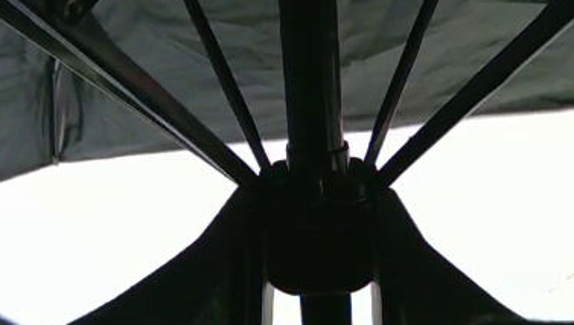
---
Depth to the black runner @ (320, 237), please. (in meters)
It's roughly 0.126 m from the lens.
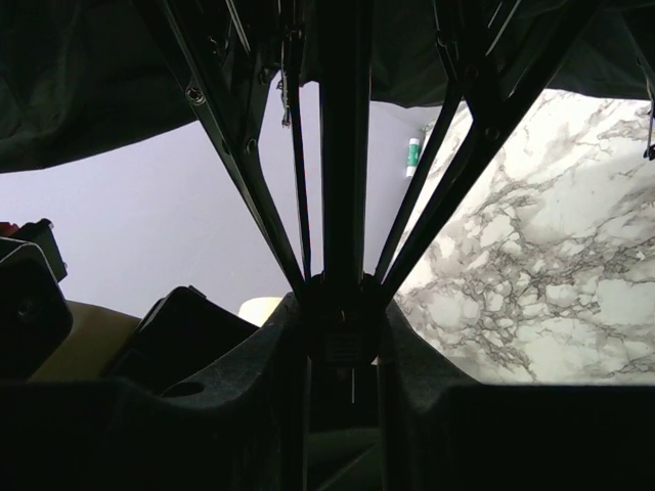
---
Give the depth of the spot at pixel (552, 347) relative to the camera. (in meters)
Around 0.404 m.
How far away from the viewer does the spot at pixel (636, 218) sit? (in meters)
Approximately 0.367 m.
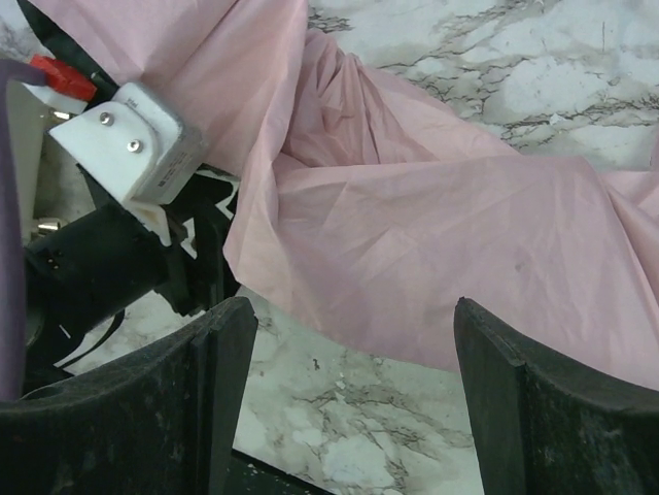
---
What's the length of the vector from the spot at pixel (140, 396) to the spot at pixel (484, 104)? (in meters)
Just about 0.316 m.
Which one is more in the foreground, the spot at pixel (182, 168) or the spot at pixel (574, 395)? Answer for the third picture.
The spot at pixel (574, 395) is closer to the camera.
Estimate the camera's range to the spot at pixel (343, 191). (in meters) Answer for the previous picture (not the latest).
Close to 0.104 m.
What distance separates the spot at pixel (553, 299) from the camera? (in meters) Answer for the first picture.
Estimated at 0.745 m.
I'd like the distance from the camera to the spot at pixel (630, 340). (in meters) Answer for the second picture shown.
About 0.334 m from the camera.
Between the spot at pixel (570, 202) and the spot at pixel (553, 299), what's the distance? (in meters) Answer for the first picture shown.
That's roughly 0.115 m.
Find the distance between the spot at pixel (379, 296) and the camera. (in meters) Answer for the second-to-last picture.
Maybe 0.122 m.
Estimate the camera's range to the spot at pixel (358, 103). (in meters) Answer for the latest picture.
I'd say 0.299 m.
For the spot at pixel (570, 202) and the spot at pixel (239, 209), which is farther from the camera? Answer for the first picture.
The spot at pixel (570, 202), it's more distant.
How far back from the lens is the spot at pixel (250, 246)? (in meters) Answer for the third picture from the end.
Roughly 0.113 m from the viewpoint.
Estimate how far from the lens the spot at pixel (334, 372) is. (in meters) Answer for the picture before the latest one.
Somewhere near 0.140 m.
